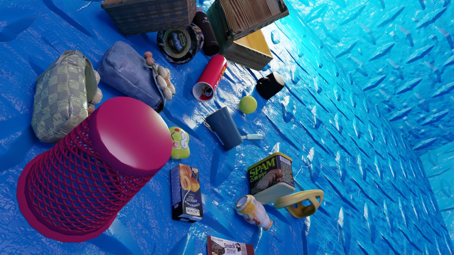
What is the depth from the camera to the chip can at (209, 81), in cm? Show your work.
Edge pixels: (223, 56), (197, 100)
Real size across the view ~ 17.1 cm
Apparent size = sqrt((223 - 197)**2 + (100 - 56)**2) = 51 px
Focal length ~ 330 px
Distance = focal length * real size / apparent size = 330 * 17.1 / 51 = 110.6 cm
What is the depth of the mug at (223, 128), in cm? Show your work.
Edge pixels: (214, 112), (234, 147)
Real size across the view ~ 12.4 cm
Apparent size = sqrt((234 - 214)**2 + (147 - 112)**2) = 40 px
Distance = focal length * real size / apparent size = 330 * 12.4 / 40 = 102.3 cm
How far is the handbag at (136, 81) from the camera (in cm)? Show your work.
Edge pixels: (104, 54), (175, 94)
Real size across the view ~ 20.4 cm
Apparent size = sqrt((175 - 104)**2 + (94 - 54)**2) = 81 px
Distance = focal length * real size / apparent size = 330 * 20.4 / 81 = 83.1 cm
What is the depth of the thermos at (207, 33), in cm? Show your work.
Edge pixels: (196, 7), (213, 55)
Real size across the view ~ 19.7 cm
Apparent size = sqrt((213 - 196)**2 + (55 - 7)**2) = 51 px
Distance = focal length * real size / apparent size = 330 * 19.7 / 51 = 127.5 cm
